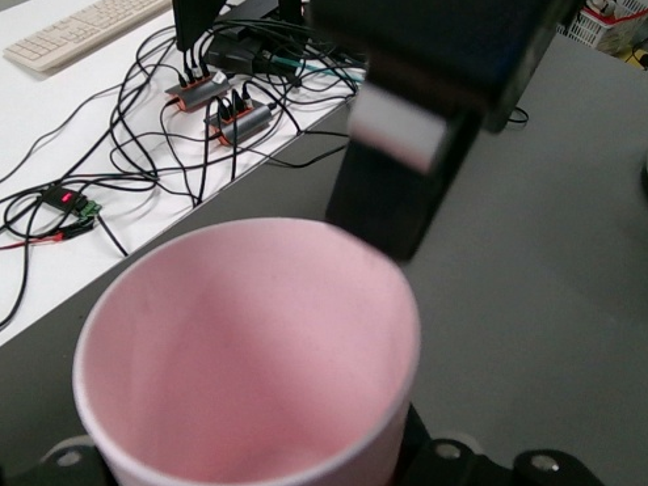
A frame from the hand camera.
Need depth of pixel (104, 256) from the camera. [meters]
0.680 meters

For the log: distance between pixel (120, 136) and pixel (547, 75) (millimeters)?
785 millimeters

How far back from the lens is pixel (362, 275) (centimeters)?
13.2 centimeters

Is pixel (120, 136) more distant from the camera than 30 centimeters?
Yes

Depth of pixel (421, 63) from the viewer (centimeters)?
9.5 centimeters

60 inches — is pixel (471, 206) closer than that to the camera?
Yes

